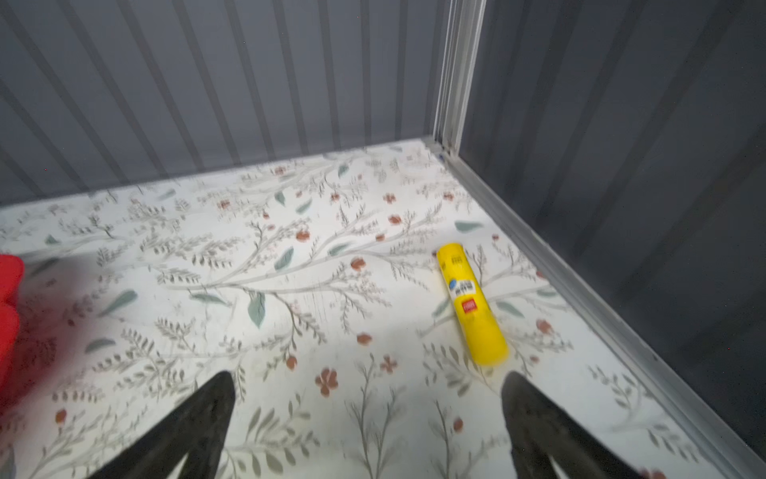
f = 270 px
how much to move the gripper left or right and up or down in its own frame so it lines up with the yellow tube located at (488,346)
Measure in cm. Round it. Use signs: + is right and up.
[8, -6]
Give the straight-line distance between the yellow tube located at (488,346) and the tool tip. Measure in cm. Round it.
12
